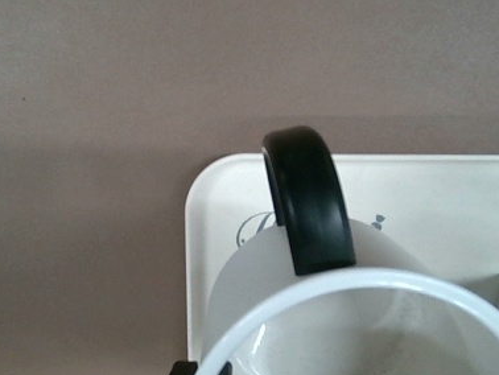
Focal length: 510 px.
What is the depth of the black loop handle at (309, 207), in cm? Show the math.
Physical size ~ 4.0 cm
Opposite edges: (293, 127), (323, 272)
Size in pixels = sqrt((323 - 293)**2 + (272 - 127)**2) = 148 px
Distance from the camera = focal length * physical size / size in pixels = 510 * 4.0 / 148 = 13.8 cm
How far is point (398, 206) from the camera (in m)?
0.30
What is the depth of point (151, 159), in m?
0.30
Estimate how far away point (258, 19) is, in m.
0.28
